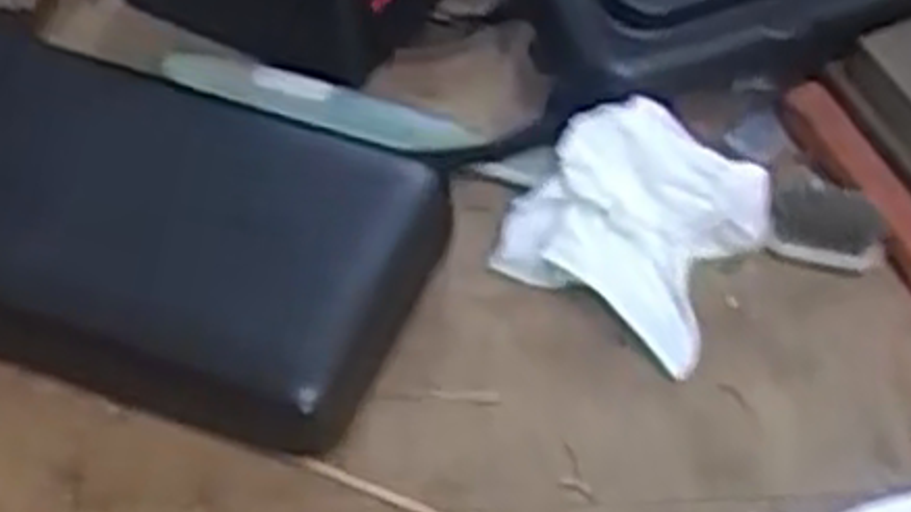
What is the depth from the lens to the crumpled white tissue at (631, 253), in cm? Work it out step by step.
Edge pixels: (564, 130), (761, 248)
Actual span across the line of sight ≈ 5.3 cm
Apparent span = √((761 - 564)² + (248 - 130)²) = 230 px
Focal length ≈ 1460 px
Depth = focal length · actual span / apparent span = 1460 · 5.3 / 230 = 33.6 cm
